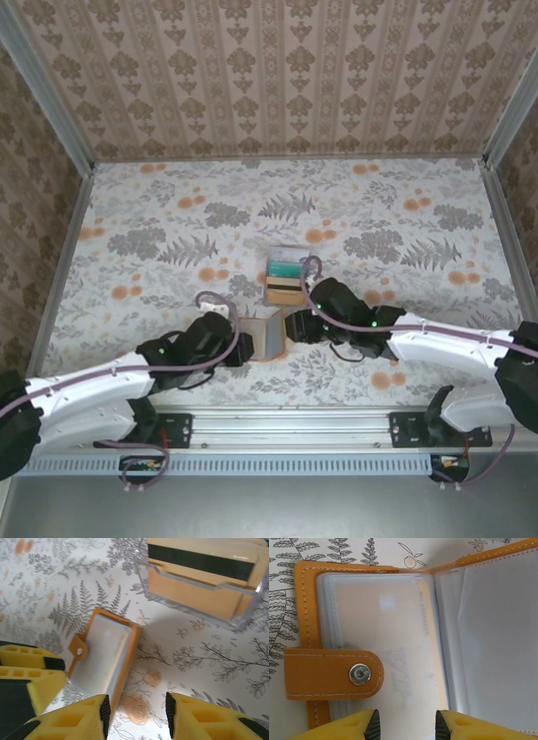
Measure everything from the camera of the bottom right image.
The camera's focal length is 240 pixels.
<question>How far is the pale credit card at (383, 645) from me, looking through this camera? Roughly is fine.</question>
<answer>12 cm</answer>
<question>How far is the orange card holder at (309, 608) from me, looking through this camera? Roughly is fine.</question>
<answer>11 cm</answer>
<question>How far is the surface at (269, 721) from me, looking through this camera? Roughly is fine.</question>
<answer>11 cm</answer>
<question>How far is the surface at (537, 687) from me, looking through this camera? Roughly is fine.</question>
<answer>12 cm</answer>
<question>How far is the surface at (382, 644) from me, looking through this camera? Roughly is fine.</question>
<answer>12 cm</answer>
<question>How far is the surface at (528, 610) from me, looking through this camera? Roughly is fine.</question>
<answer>12 cm</answer>
